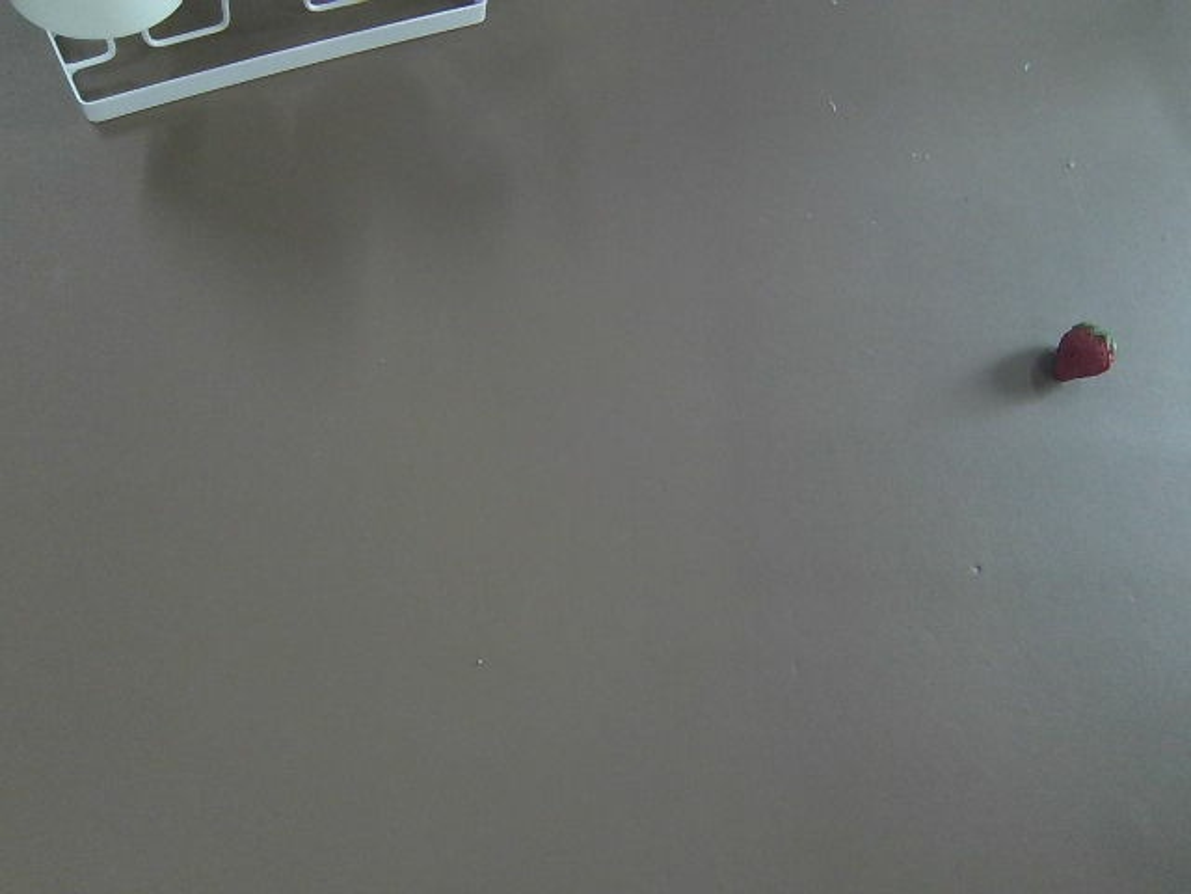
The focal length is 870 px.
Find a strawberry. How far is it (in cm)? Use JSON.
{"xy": [1085, 354], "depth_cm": 51.3}
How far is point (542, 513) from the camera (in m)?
0.441
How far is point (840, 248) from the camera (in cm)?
52.8
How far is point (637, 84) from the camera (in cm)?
53.2
